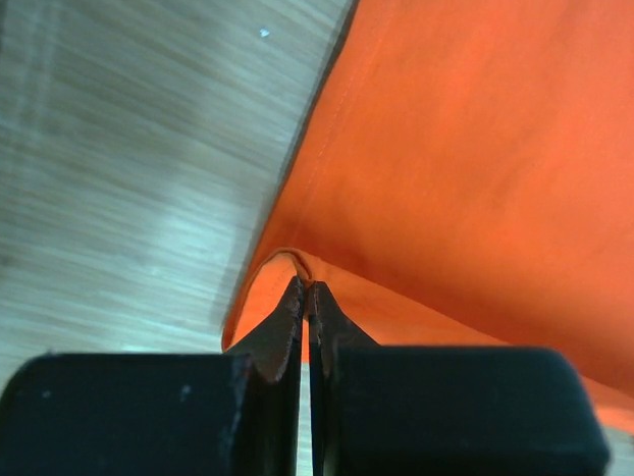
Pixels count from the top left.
| depth reading for pixel [599, 359] (mm) | 354 |
| pixel [536, 254] vs pixel [11, 191] farther | pixel [536, 254] |
| farther from viewpoint pixel [550, 56] vs pixel [87, 190] | pixel [550, 56] |
| pixel [378, 233] camera distance (mm) | 237 |
| depth at pixel [215, 452] (mm) | 29 |
| pixel [87, 190] to pixel [536, 254] straight line (mm) | 280 |
| straight-line distance pixel [550, 56] to pixel [215, 452] (mm) | 262 |
| 3D dist pixel [378, 233] to pixel [599, 359] (mm) | 271 |
